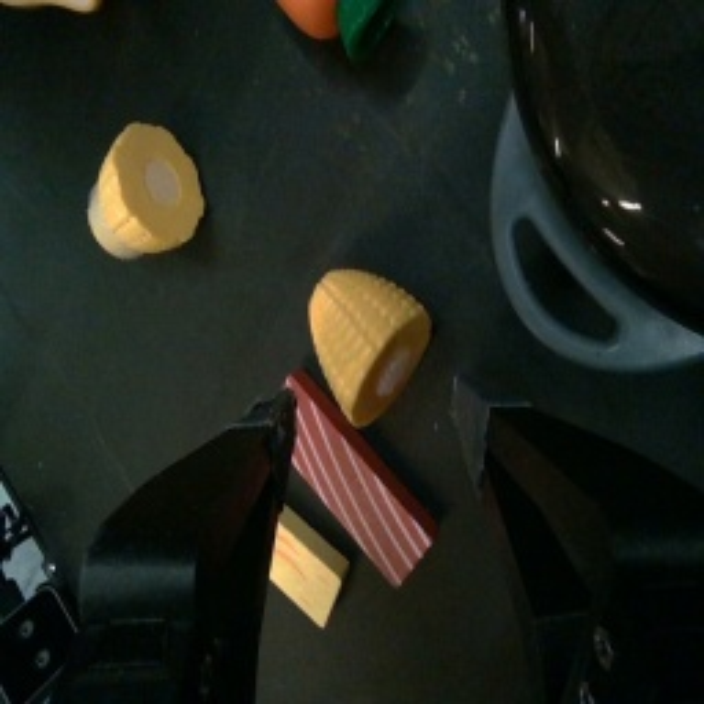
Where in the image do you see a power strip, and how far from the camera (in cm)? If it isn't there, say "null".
null

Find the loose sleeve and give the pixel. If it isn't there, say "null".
null

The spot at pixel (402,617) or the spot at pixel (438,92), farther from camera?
spot at pixel (402,617)

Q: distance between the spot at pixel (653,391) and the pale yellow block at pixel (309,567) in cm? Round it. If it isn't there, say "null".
14

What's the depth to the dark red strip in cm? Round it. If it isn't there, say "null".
17

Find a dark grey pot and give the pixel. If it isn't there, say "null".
(620,193)

